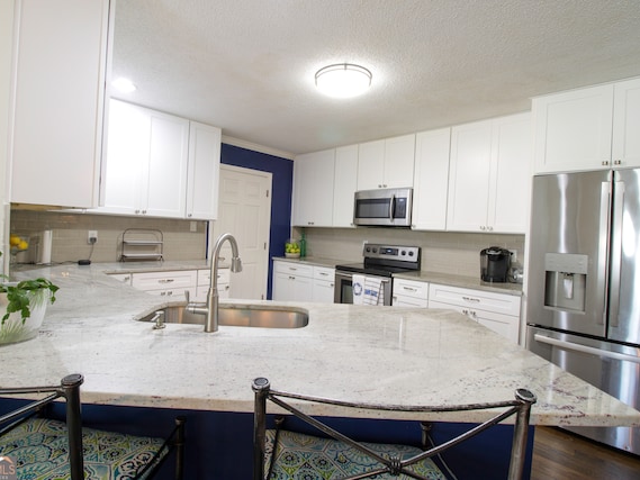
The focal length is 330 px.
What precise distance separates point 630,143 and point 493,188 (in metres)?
0.96

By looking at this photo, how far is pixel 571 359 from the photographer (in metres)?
2.37

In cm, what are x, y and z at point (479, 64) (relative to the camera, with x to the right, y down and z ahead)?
(103, -114, 220)

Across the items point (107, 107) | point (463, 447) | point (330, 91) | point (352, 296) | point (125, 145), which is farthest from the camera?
point (352, 296)

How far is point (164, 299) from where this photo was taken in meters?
1.63

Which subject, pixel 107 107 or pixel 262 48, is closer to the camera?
pixel 107 107

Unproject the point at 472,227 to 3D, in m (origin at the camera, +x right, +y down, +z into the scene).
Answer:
(1.45, -0.12, 3.21)

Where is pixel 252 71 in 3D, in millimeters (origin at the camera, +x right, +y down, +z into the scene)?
(-493, -1222, 2370)

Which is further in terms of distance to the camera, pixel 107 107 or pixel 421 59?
pixel 421 59

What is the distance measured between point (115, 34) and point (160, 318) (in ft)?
6.01

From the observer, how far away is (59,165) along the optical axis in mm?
1373

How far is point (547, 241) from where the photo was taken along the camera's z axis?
98.7 inches

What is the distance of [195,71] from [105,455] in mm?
2413

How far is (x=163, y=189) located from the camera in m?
3.25

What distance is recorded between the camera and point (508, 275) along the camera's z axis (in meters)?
3.23

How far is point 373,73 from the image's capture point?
7.74ft

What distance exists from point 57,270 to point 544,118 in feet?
12.8

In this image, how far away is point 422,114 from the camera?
3109 mm

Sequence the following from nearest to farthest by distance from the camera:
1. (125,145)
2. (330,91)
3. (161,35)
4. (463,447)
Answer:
(463,447), (161,35), (330,91), (125,145)

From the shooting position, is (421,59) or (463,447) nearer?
(463,447)

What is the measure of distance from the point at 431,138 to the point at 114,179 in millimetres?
3129

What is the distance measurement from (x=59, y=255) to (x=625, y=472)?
4.43 m

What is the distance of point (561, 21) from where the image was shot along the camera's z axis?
1755 millimetres
